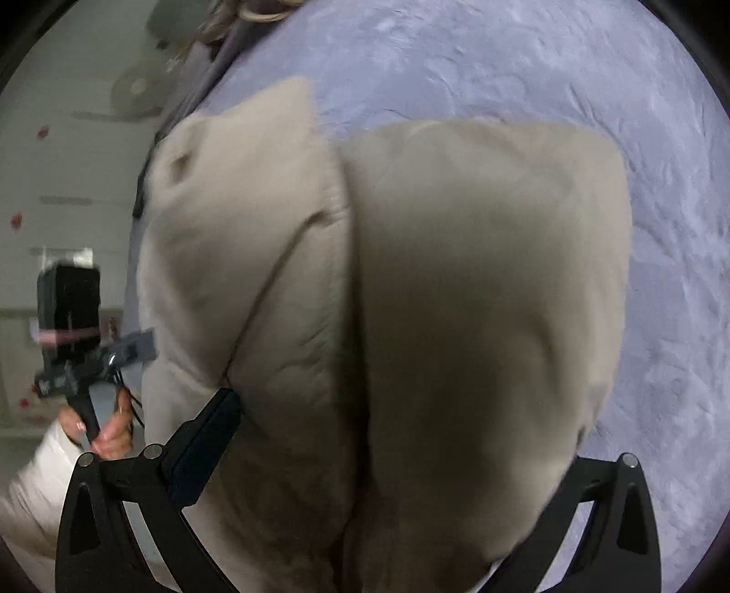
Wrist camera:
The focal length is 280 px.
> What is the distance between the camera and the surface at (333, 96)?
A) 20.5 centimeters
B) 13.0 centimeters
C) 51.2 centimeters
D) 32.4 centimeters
A
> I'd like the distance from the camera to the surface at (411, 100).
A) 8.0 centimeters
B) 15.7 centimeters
B
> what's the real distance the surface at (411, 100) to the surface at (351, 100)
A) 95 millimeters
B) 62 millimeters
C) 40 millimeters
B
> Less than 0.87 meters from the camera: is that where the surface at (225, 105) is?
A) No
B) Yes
B
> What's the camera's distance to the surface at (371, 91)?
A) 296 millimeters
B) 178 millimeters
B
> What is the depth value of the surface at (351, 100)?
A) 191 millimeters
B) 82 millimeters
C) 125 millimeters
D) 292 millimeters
A
